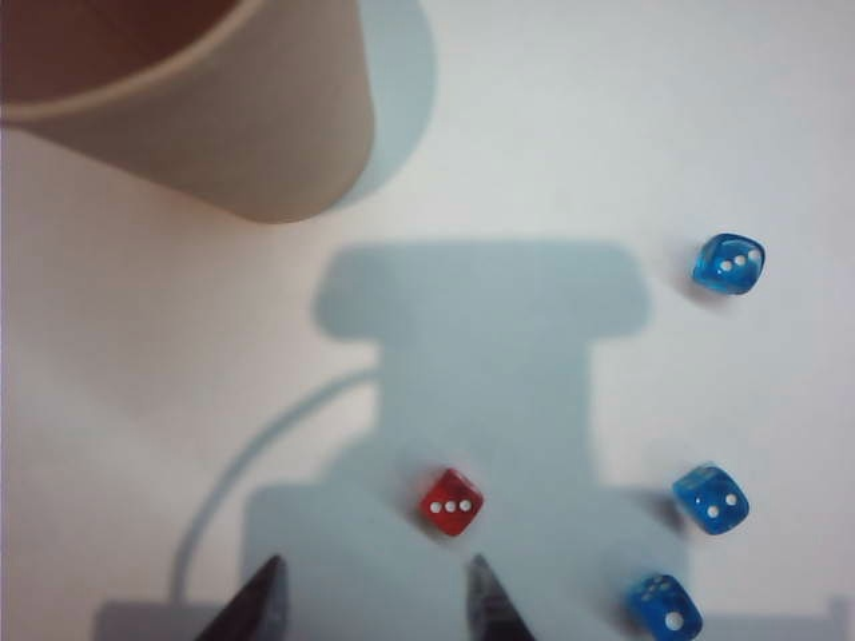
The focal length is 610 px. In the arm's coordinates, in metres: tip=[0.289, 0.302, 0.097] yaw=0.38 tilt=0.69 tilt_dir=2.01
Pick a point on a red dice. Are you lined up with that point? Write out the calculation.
Red dice: at (452, 504)
Going straight down, the gripper lands at: (415, 495)
Error right in the image ≈ 0.009 m
Error up in the image ≈ -0.001 m
Image right, in the arm's axes = (cos(yaw), sin(yaw)) = (cos(0.38), sin(0.38)) = (0.929, 0.371)
Image up, in the arm's axes = (-sin(yaw), cos(yaw)) = (-0.371, 0.929)
Move = error right × image right + error up × image up = 0.009 × (0.929, 0.371) + (-0.001) × (-0.371, 0.929) = (0.009, 0.002) m
Goal = tip + move = (0.289, 0.302) + (0.009, 0.002) = (0.298, 0.304) m
Distance to move = √(0.009² + 0.002²) = 0.009 m
Lined up (within 0.02 m)? 0.009 < 0.02, so yes
